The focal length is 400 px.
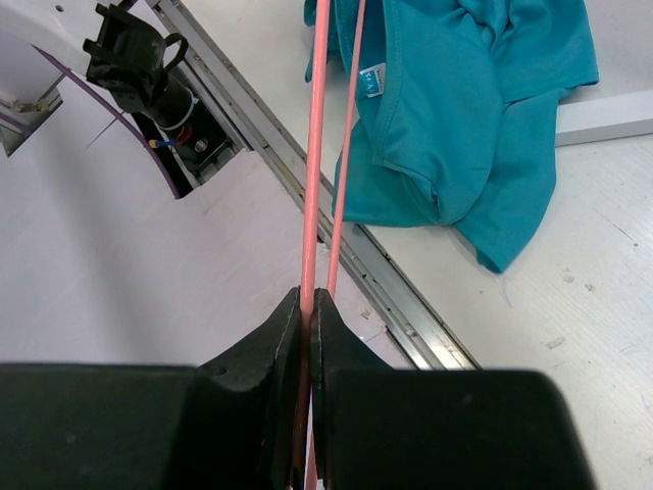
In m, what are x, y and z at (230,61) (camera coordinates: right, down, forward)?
(-0.137, -0.268, 0.562)

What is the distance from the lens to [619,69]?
35.1 centimetres

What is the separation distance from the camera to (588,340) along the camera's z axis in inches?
12.04

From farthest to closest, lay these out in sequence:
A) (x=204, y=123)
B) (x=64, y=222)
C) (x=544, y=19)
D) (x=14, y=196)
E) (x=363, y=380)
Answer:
(x=14, y=196) → (x=64, y=222) → (x=204, y=123) → (x=544, y=19) → (x=363, y=380)

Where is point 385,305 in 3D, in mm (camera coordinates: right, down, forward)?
(55, 51, 377)

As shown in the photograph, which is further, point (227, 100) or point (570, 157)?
point (227, 100)

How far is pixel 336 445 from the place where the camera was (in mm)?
31

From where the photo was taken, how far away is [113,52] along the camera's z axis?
0.413 m

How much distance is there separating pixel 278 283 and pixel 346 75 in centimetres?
25.4

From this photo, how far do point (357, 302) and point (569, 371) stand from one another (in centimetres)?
18.2

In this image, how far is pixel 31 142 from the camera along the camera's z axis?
2.305 ft

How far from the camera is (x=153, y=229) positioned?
1.722ft

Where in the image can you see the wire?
[311,204]

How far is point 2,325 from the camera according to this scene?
0.598 metres

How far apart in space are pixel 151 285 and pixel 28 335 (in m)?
0.235

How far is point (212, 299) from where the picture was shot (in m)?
0.455

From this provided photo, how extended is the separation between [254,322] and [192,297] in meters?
0.094

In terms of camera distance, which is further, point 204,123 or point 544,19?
point 204,123
